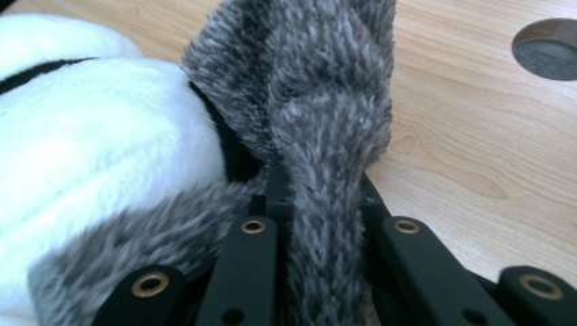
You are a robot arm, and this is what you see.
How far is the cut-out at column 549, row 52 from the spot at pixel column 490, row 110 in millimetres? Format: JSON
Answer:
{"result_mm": 63}
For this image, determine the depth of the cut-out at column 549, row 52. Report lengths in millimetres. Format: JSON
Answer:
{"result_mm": 189}
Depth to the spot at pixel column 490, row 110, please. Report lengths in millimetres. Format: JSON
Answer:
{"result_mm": 175}
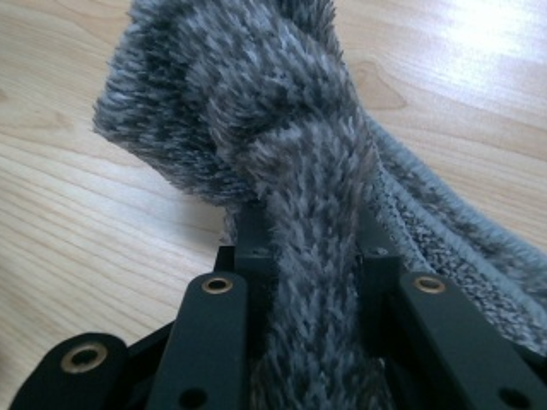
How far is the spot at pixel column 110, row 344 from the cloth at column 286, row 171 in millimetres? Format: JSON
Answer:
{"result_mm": 46}
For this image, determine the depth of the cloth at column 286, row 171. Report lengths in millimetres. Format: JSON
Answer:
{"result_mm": 79}
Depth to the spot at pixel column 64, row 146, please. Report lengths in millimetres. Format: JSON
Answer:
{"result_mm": 151}
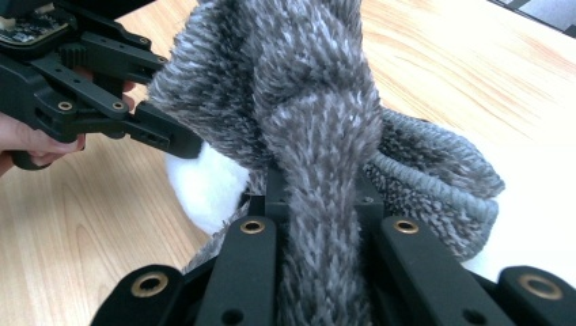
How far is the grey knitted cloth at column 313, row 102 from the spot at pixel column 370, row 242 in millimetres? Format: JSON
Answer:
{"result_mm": 40}
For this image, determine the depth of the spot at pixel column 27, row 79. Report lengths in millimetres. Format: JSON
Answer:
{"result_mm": 129}
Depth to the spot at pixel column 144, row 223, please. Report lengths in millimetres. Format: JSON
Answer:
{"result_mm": 234}
